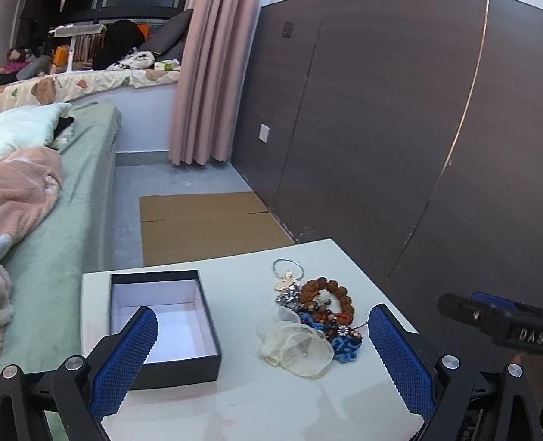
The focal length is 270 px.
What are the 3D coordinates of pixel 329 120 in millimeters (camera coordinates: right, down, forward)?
(236, -408, 1011)

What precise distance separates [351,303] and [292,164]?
956 millimetres

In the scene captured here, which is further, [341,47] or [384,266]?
[341,47]

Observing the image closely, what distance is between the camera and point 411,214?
726 millimetres

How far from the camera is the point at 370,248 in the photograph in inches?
34.33

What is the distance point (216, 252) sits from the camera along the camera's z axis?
109.7 centimetres

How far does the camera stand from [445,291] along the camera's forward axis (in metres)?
0.621

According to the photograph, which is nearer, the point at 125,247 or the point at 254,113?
the point at 125,247

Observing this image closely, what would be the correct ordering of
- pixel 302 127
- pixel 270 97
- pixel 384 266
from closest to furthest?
1. pixel 384 266
2. pixel 302 127
3. pixel 270 97

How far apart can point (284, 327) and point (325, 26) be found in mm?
1202

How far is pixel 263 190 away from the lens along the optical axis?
59.83 inches

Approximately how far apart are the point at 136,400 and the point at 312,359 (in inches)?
8.27

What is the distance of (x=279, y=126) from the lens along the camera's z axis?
1333 millimetres

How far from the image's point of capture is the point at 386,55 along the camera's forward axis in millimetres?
713

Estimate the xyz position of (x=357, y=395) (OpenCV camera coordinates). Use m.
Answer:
(0.105, 0.207, 0.255)

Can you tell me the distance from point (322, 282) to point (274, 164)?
1078mm

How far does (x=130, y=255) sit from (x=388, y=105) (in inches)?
43.63

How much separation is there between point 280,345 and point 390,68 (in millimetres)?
873

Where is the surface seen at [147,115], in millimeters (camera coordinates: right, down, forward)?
(-803, -700, 1498)

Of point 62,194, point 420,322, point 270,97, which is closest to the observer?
point 62,194

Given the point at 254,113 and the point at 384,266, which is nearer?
the point at 384,266

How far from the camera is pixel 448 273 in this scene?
614 millimetres

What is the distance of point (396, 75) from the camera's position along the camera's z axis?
0.702 metres
